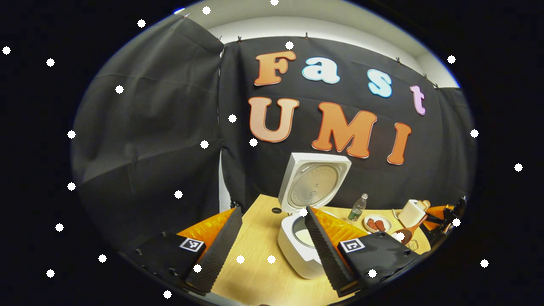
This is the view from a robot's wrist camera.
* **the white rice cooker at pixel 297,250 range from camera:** 279 millimeters.
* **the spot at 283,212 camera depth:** 689 millimeters.
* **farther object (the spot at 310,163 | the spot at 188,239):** The spot at 310,163.
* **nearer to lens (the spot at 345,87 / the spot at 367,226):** The spot at 367,226.
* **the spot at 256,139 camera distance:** 871 millimeters.
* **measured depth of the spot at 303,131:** 748 millimeters.
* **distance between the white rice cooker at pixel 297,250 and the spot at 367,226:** 481 millimeters.
